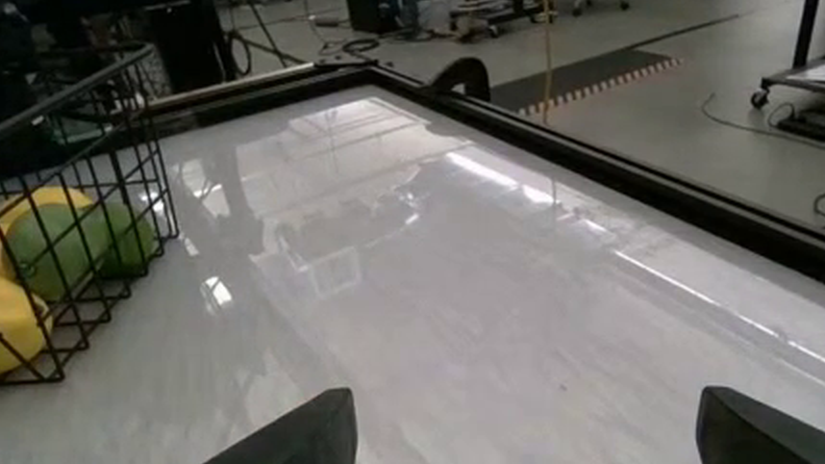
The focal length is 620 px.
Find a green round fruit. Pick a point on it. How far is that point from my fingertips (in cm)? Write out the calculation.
Where the fingertips would meet: at (528, 419), depth ≈ 10.9 cm
Green round fruit: at (74, 268), depth ≈ 36.2 cm
Forward = object depth − fingertip depth = 36.2 − 10.9 = 25.3 cm
Right of the fingertips ≈ -24.3 cm
Down from the fingertips ≈ -4.5 cm
Total distance = √(forward² + right² + down²) = √(25.3² + (-24.3)² + (-4.5)²) = 35.4 cm
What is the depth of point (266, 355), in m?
0.329
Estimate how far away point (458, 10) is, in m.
4.365
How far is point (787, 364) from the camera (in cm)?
28.3
